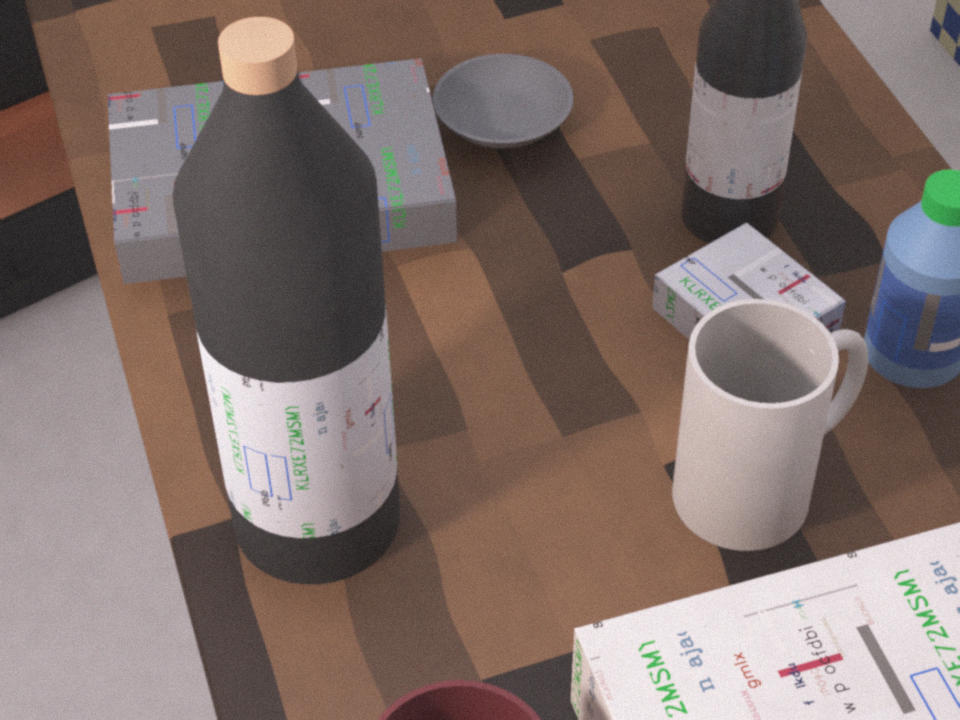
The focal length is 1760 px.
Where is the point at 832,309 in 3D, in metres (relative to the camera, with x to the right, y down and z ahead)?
(0.199, -0.028, 0.989)

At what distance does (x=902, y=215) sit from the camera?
945 millimetres

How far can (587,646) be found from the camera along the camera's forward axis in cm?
79.7

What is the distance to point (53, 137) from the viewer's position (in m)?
2.35

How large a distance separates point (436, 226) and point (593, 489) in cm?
20.9

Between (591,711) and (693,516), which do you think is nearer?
(591,711)

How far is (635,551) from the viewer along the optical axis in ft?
2.99

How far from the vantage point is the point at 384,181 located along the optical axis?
105.6 cm

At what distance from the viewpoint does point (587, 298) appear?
1036 mm

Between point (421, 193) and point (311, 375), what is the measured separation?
0.944ft

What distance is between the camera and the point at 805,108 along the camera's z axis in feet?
3.78

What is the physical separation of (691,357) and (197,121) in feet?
1.31

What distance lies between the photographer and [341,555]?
88.6 cm

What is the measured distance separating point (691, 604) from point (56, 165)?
1.68m

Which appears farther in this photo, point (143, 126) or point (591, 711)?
point (143, 126)

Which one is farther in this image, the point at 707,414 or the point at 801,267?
the point at 801,267

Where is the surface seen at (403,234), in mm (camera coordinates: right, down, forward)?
(-46, -76, 1057)
